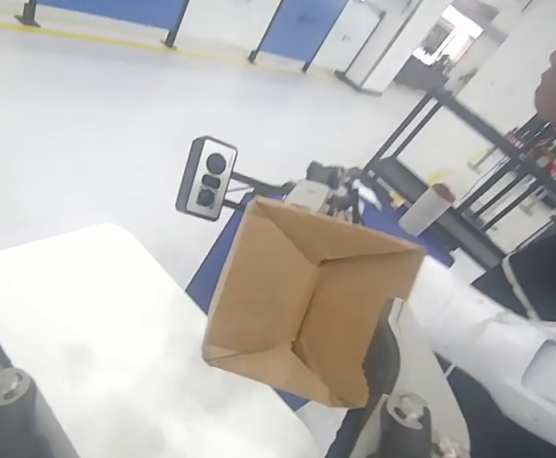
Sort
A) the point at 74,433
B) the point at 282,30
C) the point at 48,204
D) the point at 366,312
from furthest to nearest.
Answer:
1. the point at 282,30
2. the point at 48,204
3. the point at 74,433
4. the point at 366,312

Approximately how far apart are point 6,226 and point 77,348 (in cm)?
121.5

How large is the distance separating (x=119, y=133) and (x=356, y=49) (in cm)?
500.8

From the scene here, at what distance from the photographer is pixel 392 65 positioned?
21.130 ft

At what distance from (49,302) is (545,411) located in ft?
2.116

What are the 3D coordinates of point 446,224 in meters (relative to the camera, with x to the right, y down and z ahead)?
(0.653, -0.012, 1.640)

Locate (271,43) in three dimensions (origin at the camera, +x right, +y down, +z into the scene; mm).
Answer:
(-95, -2197, 4955)

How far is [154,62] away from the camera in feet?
11.520

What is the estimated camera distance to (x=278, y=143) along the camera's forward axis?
11.889 feet

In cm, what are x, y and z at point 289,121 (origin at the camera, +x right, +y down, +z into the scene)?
(10.0, -108.9, 422.1)

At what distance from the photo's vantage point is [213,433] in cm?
53.0

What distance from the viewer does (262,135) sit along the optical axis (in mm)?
3570

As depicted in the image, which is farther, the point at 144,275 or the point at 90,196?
the point at 90,196

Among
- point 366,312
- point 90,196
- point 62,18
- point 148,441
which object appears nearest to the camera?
point 366,312

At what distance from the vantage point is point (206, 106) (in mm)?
3399

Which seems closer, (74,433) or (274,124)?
(74,433)

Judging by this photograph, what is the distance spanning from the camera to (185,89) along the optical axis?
3.435 m

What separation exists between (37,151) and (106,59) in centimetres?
156.0

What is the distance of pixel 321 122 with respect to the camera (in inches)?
186.07

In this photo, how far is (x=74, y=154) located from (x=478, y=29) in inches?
259.13

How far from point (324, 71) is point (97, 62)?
13.971 feet

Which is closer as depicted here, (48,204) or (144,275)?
(144,275)

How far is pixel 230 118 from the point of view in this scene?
11.383 feet
